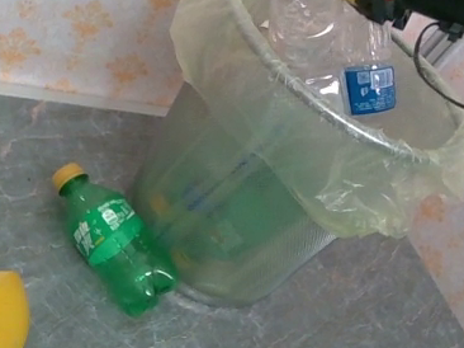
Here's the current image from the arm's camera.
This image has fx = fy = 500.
the blue label seen at (369, 85) horizontal side vs hand: right
end effector lateral offset to the bottle seen at (113, 240) (centimeters; positive means right): -15
L/R offset to the orange cap seen at (71, 170) (centimeters; use signs: + is right): -20
